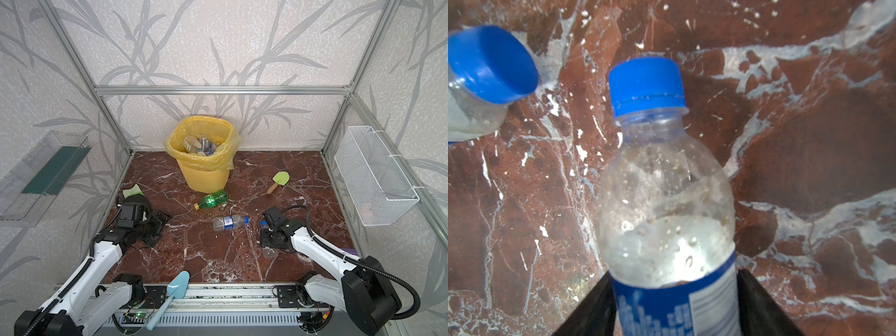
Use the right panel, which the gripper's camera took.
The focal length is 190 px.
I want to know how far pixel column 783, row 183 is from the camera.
Its depth is about 100 millimeters.
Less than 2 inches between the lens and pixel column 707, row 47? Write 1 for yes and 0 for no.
0
